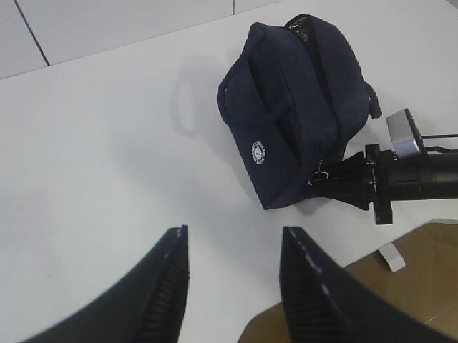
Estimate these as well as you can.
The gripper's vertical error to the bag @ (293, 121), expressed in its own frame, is 3.9 centimeters down.
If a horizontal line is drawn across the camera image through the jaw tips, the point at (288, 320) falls below it.
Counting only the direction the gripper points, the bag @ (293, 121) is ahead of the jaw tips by 32.3 centimeters.
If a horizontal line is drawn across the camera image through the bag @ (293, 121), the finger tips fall below it.
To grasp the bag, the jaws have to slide right.
